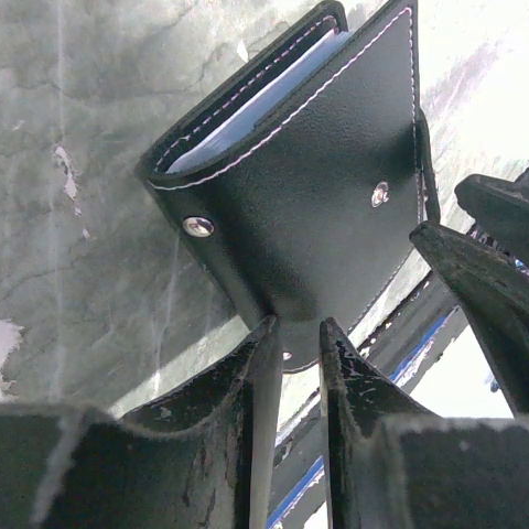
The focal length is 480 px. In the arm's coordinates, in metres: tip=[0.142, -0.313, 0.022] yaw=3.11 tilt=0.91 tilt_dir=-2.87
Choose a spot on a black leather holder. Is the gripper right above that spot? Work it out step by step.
Black leather holder: pixel (304, 250)
Going straight down, the gripper lands at: (296, 321)
Offset right in the picture ≈ 0.003 m
Offset up in the picture ≈ 0.027 m
Picture right, in the arm's axes = (cos(yaw), sin(yaw)) = (cos(3.11), sin(3.11)) = (-1.000, 0.032)
Picture up, in the arm's axes = (-sin(yaw), cos(yaw)) = (-0.032, -1.000)
Move = offset right × picture right + offset up × picture up = 0.003 × (-1.000, 0.032) + 0.027 × (-0.032, -1.000) = (-0.004, -0.027) m
Goal = tip + move = (0.142, -0.313) + (-0.004, -0.027) = (0.138, -0.340) m
Distance to move = √((-0.004)² + (-0.027)²) = 0.027 m
Lined up (within 0.02 m)? 0.027 ≥ 0.02, so no
